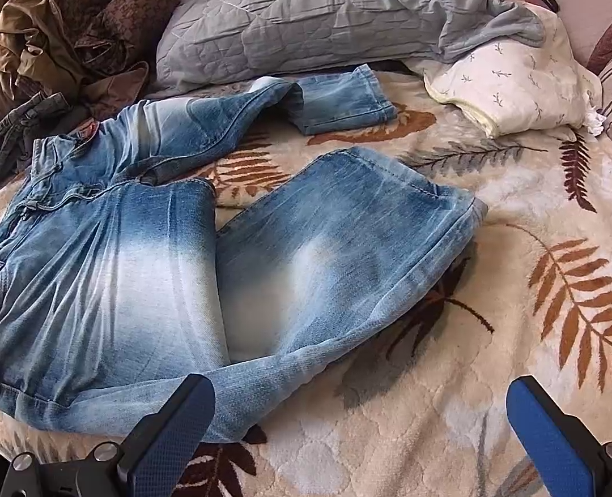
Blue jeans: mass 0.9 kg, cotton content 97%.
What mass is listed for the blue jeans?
The listed mass of the blue jeans is 0.9 kg.
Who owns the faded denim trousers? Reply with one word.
Unknown
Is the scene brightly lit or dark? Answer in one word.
Bright
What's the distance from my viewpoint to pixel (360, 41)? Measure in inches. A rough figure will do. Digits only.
18
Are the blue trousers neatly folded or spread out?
Spread out, with one leg bent
